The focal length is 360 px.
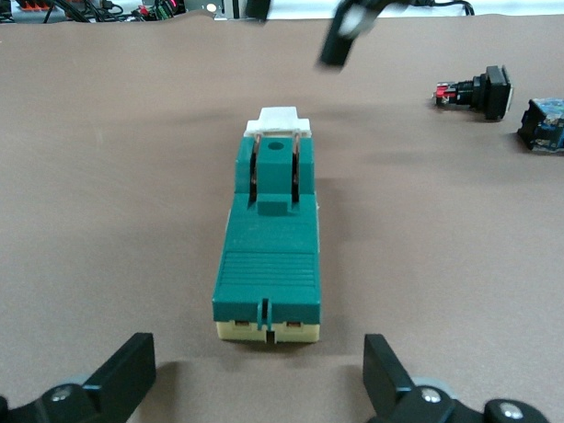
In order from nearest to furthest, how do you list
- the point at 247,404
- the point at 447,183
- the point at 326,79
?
the point at 247,404 → the point at 447,183 → the point at 326,79

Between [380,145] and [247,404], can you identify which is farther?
[380,145]

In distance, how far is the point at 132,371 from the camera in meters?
0.129

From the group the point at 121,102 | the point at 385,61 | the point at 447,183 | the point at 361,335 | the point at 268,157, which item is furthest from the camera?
the point at 385,61

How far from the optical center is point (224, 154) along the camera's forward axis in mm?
283

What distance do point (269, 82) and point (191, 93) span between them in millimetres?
87

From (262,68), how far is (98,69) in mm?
205

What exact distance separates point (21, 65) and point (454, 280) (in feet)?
1.814

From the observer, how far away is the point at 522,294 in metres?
0.175

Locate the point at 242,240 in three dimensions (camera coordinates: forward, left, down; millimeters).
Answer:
(164, 18, 13)

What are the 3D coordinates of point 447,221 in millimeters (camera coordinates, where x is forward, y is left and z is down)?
(219, -102, 6)

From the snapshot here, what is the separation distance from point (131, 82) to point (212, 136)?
0.174m

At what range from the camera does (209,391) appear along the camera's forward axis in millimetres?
140

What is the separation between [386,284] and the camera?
18.1 cm

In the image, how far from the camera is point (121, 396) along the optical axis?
0.120 metres

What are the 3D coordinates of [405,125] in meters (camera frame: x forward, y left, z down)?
(0.319, -0.110, -0.076)

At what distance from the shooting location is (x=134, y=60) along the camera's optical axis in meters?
0.470

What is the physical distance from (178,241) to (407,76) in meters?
0.339

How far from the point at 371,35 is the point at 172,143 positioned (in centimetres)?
40.8

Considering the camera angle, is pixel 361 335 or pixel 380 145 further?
pixel 380 145

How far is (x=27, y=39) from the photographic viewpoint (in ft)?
1.830

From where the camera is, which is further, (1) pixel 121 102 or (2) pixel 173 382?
(1) pixel 121 102

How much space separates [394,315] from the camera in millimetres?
167
